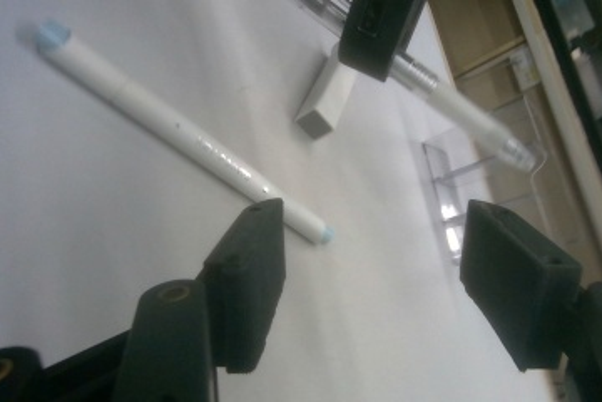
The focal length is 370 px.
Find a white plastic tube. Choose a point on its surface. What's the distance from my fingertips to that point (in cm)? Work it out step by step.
Where the fingertips would meet: pixel (369, 222), depth ≈ 11.2 cm
White plastic tube: pixel (69, 54), depth ≈ 12.5 cm
Forward = object depth - fingertip depth = 12.5 - 11.2 = 1.3 cm
Right of the fingertips ≈ -10.3 cm
Down from the fingertips ≈ -5.7 cm
Distance = √(forward² + right² + down²) = √(1.3² + (-10.3)² + (-5.7)²) = 11.8 cm
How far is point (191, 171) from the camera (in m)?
0.160
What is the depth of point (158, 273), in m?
0.135
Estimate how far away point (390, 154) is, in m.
0.310
